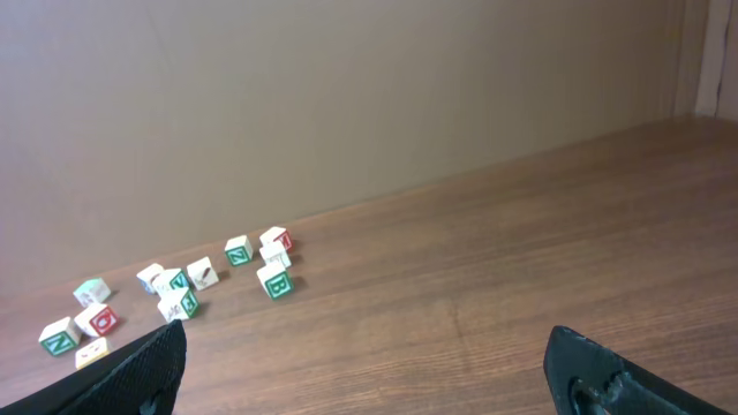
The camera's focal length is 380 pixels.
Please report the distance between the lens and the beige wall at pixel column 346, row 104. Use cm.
57.6 cm.
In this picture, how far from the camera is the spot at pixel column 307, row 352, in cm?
35.9 cm.
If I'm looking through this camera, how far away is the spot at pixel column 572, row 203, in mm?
464 mm.
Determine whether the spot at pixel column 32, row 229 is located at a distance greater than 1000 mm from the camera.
Nope.
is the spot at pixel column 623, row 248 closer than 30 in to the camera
Yep.
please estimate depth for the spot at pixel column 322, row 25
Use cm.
52.7 cm.
